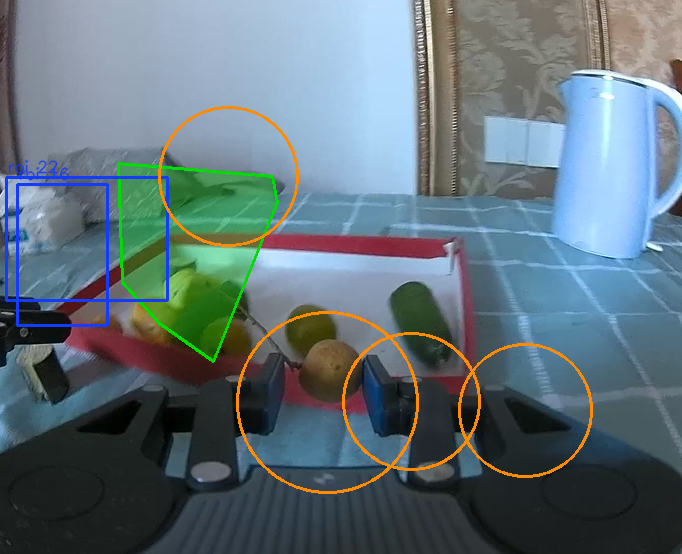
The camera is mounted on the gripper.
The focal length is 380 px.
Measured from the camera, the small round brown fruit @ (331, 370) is 13.2 centimetres away.
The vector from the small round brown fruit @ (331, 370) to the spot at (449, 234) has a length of 37.2 centimetres.
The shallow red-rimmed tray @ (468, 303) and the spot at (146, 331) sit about 22.9 centimetres from each other.
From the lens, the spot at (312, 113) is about 76.3 centimetres away.
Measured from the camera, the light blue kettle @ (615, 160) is 36.2 centimetres away.
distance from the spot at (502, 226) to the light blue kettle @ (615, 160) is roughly 18.6 centimetres
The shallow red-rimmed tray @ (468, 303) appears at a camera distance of 24.5 centimetres.
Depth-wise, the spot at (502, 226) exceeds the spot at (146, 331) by 23.0 centimetres.
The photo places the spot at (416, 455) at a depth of 6.3 centimetres.
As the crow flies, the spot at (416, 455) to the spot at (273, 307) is 26.1 centimetres.
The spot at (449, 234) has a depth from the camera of 46.6 centimetres.
